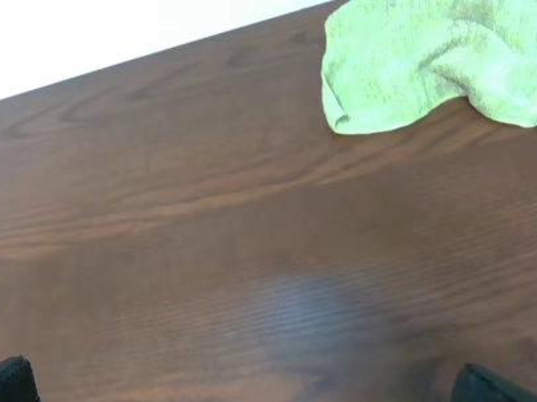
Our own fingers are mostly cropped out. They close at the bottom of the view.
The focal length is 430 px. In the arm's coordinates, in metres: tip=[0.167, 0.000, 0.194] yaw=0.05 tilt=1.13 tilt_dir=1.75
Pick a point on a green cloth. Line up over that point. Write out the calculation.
Green cloth: pixel (419, 52)
Spot straight below the gripper: below the image
Gap right in the image ≈ 0.134 m
Gap up in the image ≈ 0.368 m
Image right, in the arm's axes = (cos(yaw), sin(yaw)) = (cos(0.05), sin(0.05)) = (0.999, 0.050)
Image up, in the arm's axes = (-sin(yaw), cos(yaw)) = (-0.050, 0.999)
Move = gap right × image right + gap up × image up = 0.134 × (0.999, 0.050) + 0.368 × (-0.050, 0.999) = (0.115, 0.374) m
New position = tip + move = (0.167, 0.000) + (0.115, 0.374) = (0.282, 0.374) m
Distance to move = √(0.115² + 0.374²) = 0.391 m
Lined up before moving (within 0.02 m)? 0.391 ≥ 0.02, so no
